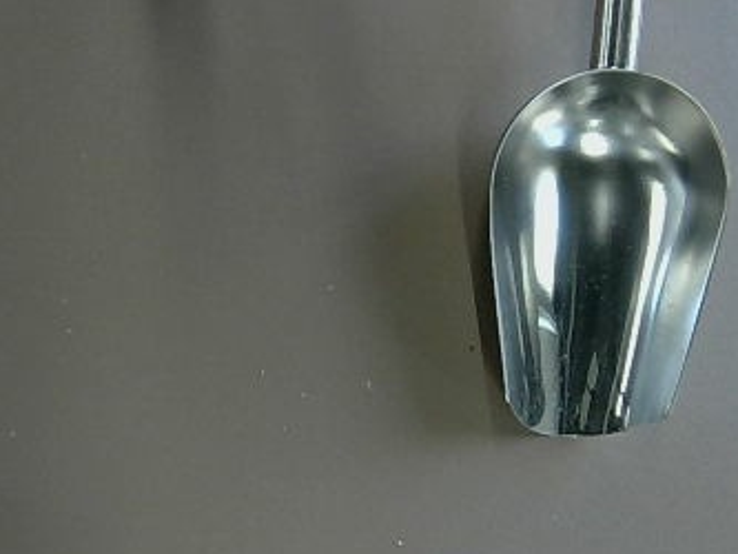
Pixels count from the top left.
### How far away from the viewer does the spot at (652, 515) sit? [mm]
About 433 mm.

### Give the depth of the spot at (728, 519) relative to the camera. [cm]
Roughly 43.9 cm.

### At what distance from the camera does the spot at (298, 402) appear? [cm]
Maybe 41.4 cm.

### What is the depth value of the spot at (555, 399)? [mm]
Depth: 420 mm.

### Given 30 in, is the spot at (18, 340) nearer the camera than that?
yes

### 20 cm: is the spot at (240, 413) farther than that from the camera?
yes

